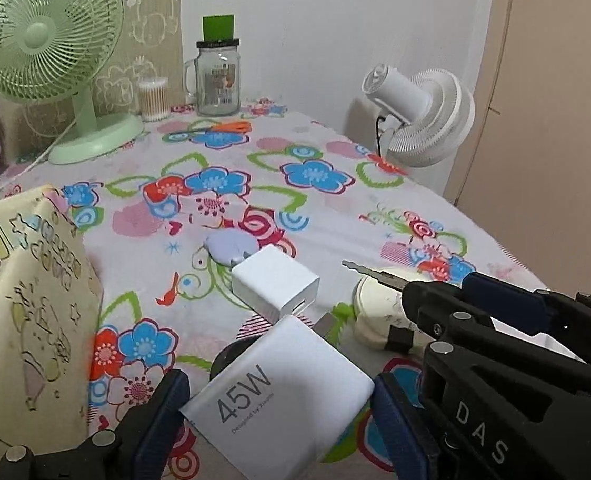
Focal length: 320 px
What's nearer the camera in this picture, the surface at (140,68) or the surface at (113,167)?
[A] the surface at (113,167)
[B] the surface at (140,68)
A
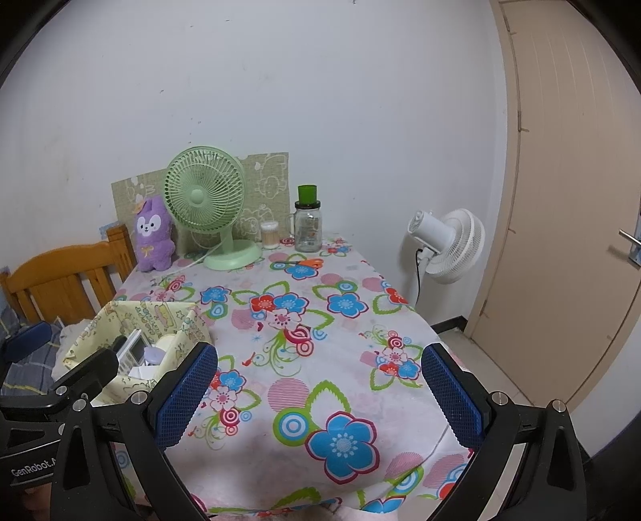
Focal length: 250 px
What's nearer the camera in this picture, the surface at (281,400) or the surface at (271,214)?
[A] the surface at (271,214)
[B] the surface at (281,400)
B
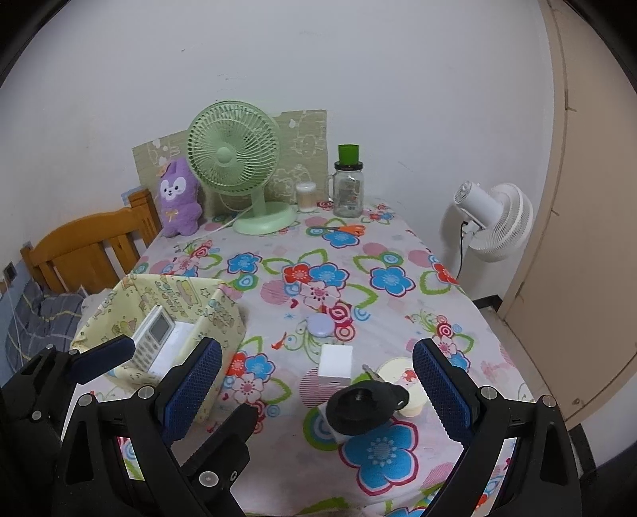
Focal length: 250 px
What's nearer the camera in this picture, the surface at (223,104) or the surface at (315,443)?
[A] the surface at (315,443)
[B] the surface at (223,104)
A
